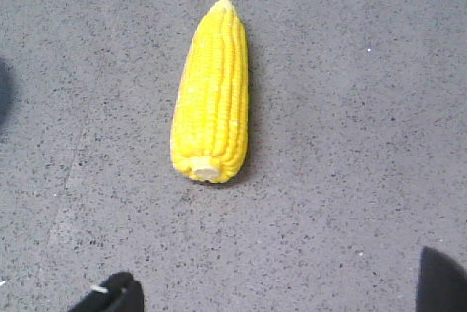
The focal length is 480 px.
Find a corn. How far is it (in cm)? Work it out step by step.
Location: (208, 133)
Edge pixels: (178, 91), (247, 91)
Size in pixels = 247 - 178 = 69 px
Physical size ≈ 4.8 cm
Distance = focal length * physical size / size in pixels = 480 * 4.8 / 69 = 33.4 cm
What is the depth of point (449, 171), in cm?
34.5
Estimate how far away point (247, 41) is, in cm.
42.9
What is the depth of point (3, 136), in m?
0.36
